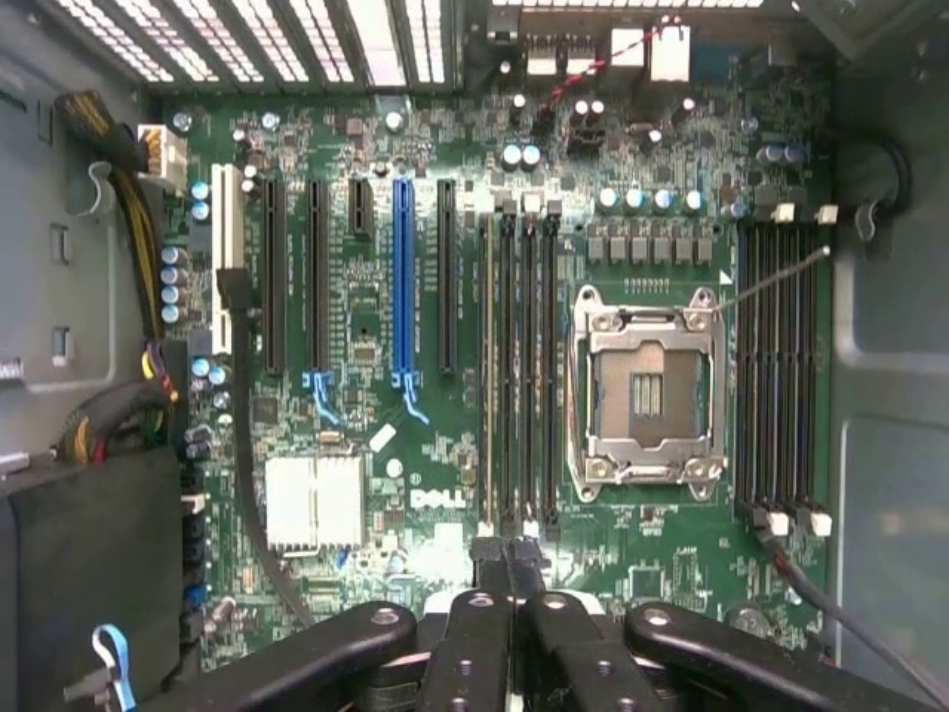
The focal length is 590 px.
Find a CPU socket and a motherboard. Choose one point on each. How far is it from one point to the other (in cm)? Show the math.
CPU socket: at (647, 364), depth ≈ 27.9 cm
Motherboard: at (509, 341), depth ≈ 28.0 cm
Offset across the image ≈ 6.7 cm
Depth offset = 28.0 − 27.9 = 0.1 cm
Total distance = √(offset across the image² + depth offset²) = √(6.7² + 0.1²) = 6.7 cm
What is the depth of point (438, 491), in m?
0.282
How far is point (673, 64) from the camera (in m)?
0.251
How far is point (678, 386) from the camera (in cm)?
28.0
